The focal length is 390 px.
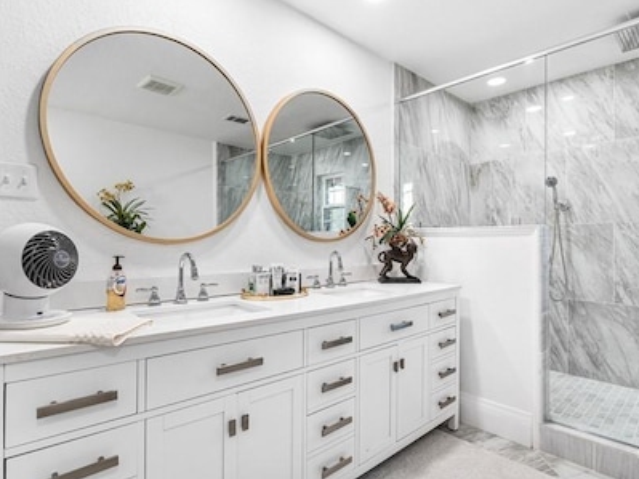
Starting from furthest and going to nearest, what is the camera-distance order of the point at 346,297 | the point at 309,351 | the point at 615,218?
the point at 615,218 → the point at 346,297 → the point at 309,351

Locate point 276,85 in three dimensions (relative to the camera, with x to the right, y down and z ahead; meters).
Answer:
(-0.24, -0.87, 2.22)

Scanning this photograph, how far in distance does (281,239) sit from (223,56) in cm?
99

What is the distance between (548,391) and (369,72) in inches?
93.3

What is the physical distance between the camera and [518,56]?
2.91 meters

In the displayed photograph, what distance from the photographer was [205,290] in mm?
1823

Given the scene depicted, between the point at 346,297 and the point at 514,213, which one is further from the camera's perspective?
the point at 514,213

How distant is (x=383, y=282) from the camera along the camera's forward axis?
8.50ft

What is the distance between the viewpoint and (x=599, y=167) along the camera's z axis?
2883 mm

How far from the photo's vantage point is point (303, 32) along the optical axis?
2.39 metres

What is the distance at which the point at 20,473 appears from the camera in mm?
908

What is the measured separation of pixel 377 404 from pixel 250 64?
73.1 inches

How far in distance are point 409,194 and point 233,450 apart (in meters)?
2.22

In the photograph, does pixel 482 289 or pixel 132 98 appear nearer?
pixel 132 98

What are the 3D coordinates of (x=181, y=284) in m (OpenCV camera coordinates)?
(-0.61, 0.20, 1.73)

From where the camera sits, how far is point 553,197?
2866 millimetres

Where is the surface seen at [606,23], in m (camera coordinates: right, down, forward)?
(1.84, -1.38, 2.45)

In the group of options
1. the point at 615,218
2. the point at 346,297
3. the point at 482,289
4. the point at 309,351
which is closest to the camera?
the point at 309,351

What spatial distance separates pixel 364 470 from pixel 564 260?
2.31m

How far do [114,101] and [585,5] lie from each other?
265 cm

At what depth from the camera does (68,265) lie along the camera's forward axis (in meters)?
1.16

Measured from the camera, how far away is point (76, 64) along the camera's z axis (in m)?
1.54

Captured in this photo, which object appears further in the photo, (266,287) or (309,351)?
(266,287)
